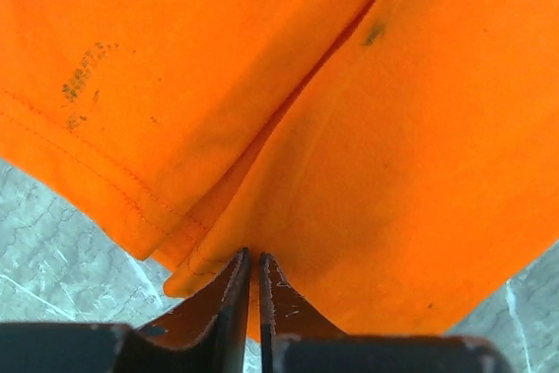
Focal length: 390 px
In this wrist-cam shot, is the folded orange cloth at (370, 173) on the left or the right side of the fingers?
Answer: right
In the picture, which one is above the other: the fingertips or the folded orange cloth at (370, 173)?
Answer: the folded orange cloth at (370, 173)
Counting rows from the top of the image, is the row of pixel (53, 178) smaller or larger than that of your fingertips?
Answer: smaller
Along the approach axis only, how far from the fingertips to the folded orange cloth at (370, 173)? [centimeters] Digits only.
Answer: 1.7
